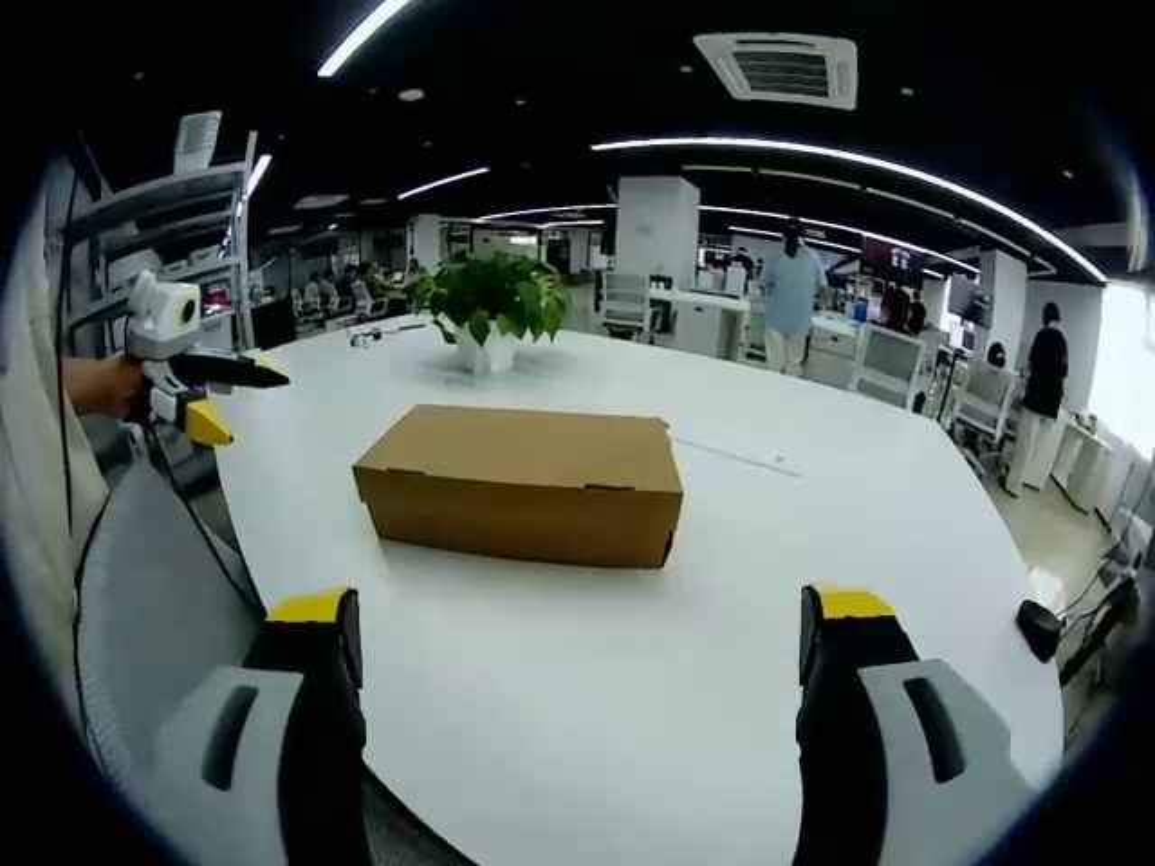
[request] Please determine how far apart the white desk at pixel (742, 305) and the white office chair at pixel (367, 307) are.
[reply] 189.0 inches
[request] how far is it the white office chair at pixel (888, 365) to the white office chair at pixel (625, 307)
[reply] 91.9 inches
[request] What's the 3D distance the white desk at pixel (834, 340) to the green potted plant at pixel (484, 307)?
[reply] 105.0 inches
